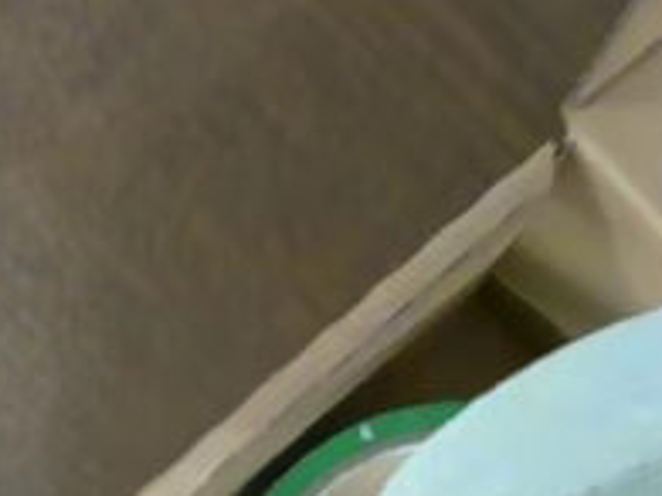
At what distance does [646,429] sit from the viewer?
0.231 feet

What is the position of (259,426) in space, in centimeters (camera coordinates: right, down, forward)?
(-0.9, 2.4, 14.5)

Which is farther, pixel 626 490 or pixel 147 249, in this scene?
pixel 147 249

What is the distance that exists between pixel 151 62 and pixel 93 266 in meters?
0.049

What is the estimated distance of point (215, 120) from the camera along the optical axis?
254 mm

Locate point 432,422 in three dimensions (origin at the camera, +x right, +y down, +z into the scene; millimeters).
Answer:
(18, 31, 191)

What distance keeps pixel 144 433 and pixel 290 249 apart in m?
0.052

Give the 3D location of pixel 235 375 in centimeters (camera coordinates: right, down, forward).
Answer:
(-2.1, 2.8, 24.3)

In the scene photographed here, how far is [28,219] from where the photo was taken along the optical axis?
250mm

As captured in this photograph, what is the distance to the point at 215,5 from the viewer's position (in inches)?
10.23

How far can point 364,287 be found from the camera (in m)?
0.247

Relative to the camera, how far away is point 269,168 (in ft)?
0.828

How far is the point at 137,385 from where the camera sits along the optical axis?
24.3 cm

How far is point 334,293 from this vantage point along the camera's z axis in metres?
0.247

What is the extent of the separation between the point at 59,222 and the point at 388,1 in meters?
0.091

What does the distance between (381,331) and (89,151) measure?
0.117 meters

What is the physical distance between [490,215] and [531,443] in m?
0.076

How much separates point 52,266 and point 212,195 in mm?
39

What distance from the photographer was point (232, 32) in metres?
0.259
